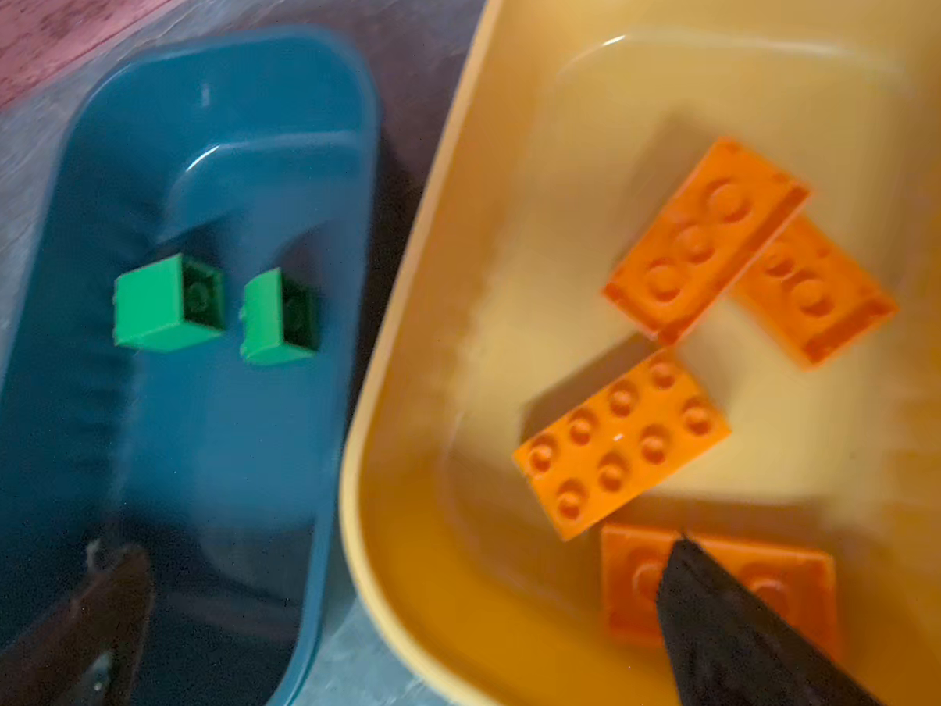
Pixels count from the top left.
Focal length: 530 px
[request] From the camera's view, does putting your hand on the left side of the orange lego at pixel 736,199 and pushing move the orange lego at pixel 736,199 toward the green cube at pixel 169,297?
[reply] no
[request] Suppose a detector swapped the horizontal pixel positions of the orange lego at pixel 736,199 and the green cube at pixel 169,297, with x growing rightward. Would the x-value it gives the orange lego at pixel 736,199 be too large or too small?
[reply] too small
